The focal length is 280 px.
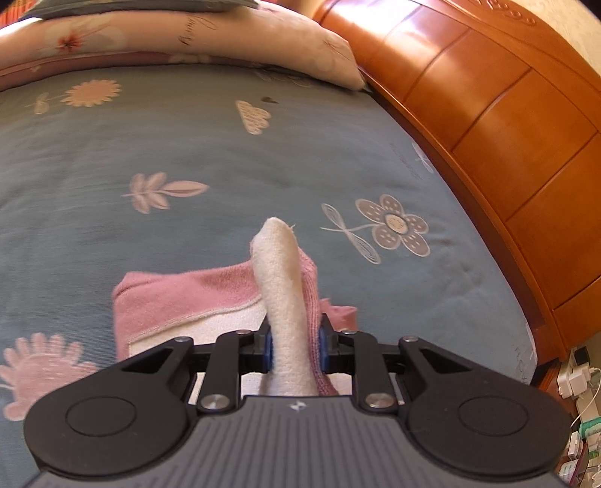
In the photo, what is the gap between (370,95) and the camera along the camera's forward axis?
88.4 centimetres

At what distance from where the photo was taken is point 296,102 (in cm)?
63.9

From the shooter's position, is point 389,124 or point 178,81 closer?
point 178,81

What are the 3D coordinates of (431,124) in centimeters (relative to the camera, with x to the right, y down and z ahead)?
(40.7, -39.5, 71.8)

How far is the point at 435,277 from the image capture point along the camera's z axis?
1.487 ft

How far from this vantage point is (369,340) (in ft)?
0.329

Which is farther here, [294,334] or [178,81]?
[178,81]

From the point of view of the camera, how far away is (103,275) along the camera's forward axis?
26.8 cm

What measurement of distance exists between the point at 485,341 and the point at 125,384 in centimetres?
54.3

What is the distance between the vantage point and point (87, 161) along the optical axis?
33.6 centimetres

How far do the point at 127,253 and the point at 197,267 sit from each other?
9.2 centimetres

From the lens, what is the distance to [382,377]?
7.2 cm

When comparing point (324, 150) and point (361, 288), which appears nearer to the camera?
point (361, 288)

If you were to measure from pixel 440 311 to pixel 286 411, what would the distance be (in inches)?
16.92

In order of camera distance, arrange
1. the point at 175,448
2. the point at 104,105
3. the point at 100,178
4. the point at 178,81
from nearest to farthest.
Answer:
the point at 175,448 → the point at 100,178 → the point at 104,105 → the point at 178,81

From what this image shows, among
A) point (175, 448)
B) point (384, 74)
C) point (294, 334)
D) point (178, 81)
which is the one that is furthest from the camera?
point (384, 74)

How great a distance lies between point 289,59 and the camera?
68.1cm

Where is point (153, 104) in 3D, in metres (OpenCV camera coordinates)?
(-0.296, -0.308, 0.462)

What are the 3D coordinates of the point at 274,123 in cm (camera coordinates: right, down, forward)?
(-5.0, -27.4, 54.4)

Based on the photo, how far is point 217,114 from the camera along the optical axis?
1.643ft

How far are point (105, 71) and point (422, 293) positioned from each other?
88.5cm

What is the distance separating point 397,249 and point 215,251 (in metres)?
0.300

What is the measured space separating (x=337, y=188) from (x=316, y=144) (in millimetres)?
127
